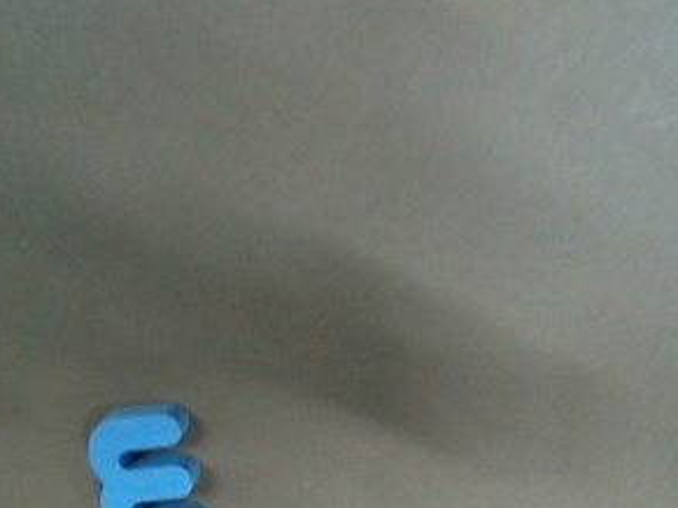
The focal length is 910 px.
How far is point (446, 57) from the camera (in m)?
0.202
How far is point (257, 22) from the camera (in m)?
0.202
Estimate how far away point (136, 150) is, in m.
0.210
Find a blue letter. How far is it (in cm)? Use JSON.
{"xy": [147, 483], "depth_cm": 22.0}
